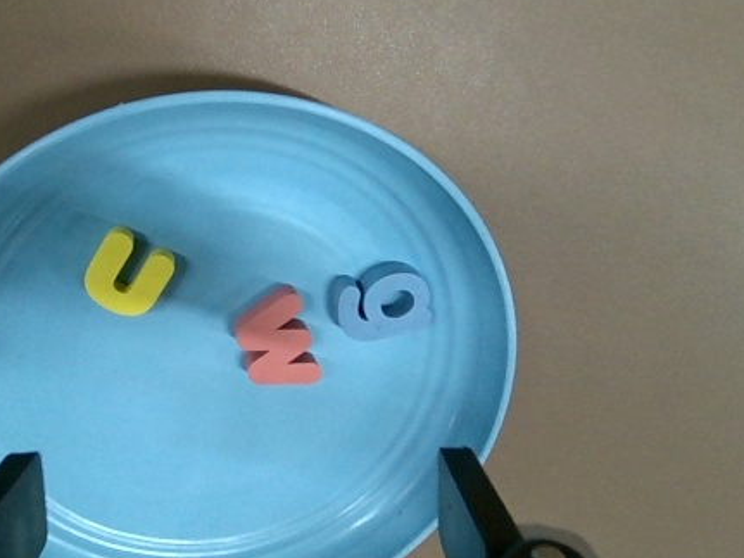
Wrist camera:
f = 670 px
> I'm curious how wide the red-pink letter seen at [282, 339] is. A rough figure will do.
~2 cm
> distance the blue letter seen at [384, 303] and the yellow letter seen at [130, 301]
A rough figure will do.
~8 cm
> What's the range from the camera to the yellow letter seen at [130, 301]? A rough figure will do.
~20 cm
